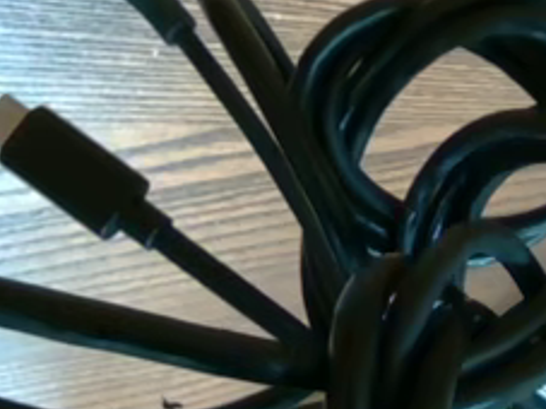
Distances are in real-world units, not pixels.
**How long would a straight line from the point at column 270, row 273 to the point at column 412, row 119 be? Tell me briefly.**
Roughly 0.097 m in a straight line.

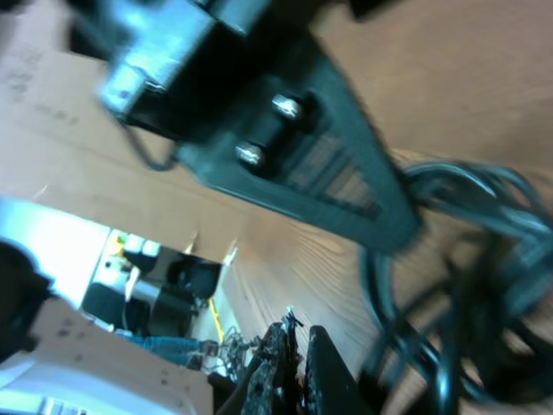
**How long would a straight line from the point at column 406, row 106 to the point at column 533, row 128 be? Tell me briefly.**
Roughly 0.212 m in a straight line.

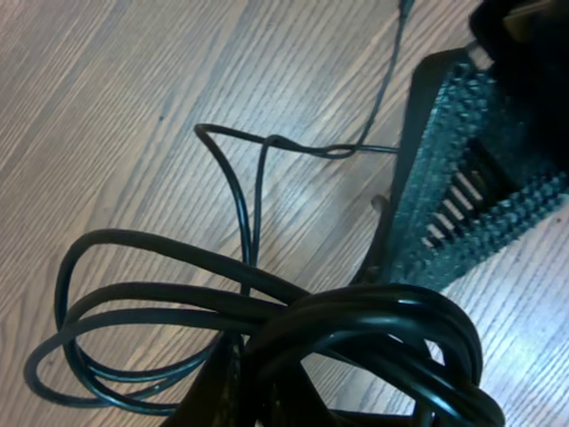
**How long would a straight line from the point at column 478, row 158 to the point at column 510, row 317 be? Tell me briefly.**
Roughly 0.280 m in a straight line.

